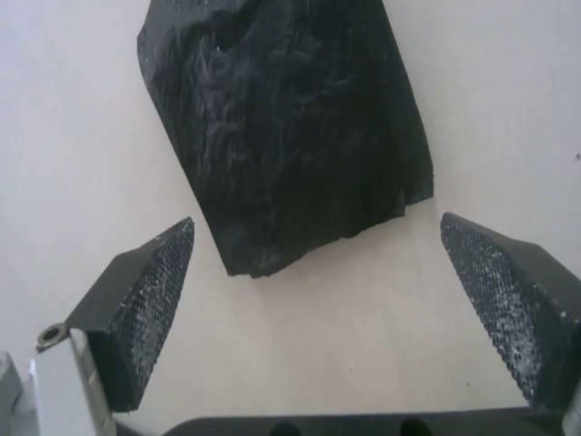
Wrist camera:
point [293, 355]-point [324, 235] closer to camera - point [324, 235]
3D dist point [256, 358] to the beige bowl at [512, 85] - beige bowl not visible
camera-to-bag at [284, 133] distance - 0.37 m
